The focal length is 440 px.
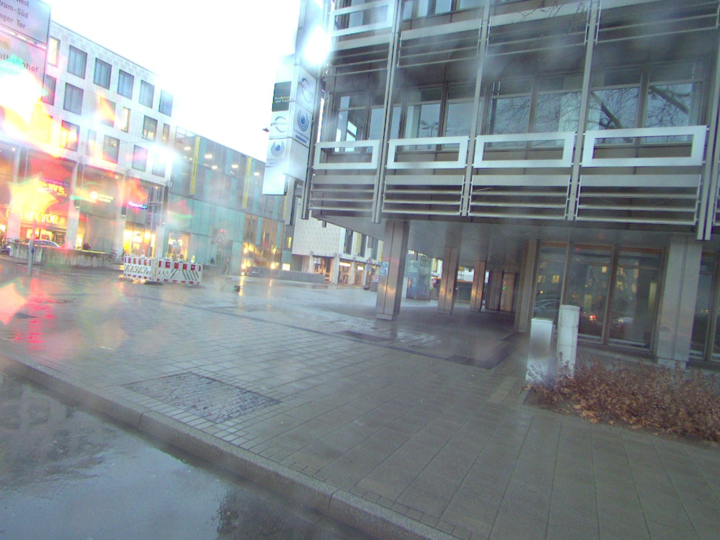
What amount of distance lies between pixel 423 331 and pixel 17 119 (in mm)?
11265

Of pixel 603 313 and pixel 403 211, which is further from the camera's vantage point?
pixel 603 313

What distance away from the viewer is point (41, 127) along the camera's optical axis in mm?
10039

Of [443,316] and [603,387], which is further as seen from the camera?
[443,316]

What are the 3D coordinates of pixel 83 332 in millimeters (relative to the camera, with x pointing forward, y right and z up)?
(7007, -4533, -990)

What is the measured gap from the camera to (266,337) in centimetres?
856

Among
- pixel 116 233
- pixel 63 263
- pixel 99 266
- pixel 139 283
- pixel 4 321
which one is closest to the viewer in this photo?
pixel 4 321

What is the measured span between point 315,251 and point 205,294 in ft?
189

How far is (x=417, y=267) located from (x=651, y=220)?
33.2 metres

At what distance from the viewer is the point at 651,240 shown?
1245cm

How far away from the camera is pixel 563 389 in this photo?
19.9 feet

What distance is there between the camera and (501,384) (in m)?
6.92

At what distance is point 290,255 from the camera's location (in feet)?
260

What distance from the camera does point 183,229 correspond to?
19.6 meters

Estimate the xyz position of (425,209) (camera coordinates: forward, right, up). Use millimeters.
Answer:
(13447, 1918, 1716)

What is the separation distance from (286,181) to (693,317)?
12.7 m

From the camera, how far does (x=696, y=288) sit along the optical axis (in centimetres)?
1096

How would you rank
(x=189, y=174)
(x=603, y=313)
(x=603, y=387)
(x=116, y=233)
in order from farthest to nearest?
(x=189, y=174)
(x=116, y=233)
(x=603, y=313)
(x=603, y=387)

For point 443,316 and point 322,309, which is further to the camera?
point 443,316

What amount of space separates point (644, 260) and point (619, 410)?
12.6 m

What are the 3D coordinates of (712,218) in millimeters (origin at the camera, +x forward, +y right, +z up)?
(9674, 7286, 1032)

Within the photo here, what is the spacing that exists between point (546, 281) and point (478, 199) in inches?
380

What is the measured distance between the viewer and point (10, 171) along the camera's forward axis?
134 ft
